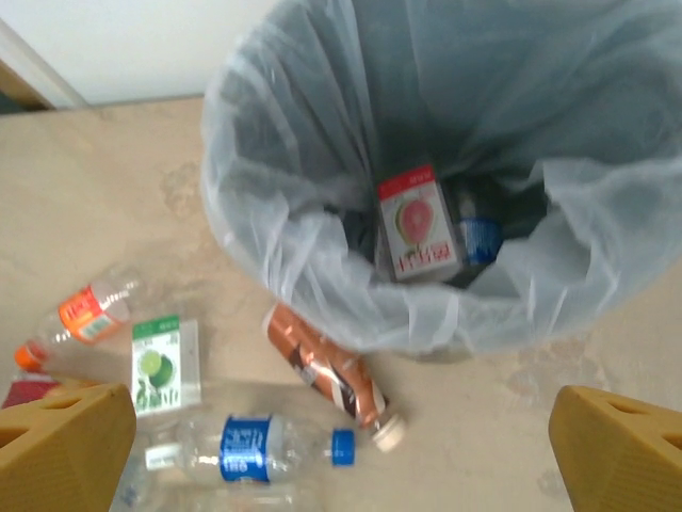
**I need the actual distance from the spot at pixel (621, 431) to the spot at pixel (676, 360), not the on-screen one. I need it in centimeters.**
39.3 centimeters

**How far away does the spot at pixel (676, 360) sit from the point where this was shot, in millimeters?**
368 millimeters

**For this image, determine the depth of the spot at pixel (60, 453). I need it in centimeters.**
7.2 centimeters

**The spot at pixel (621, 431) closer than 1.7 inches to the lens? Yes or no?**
no

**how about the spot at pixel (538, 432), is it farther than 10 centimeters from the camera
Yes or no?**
yes

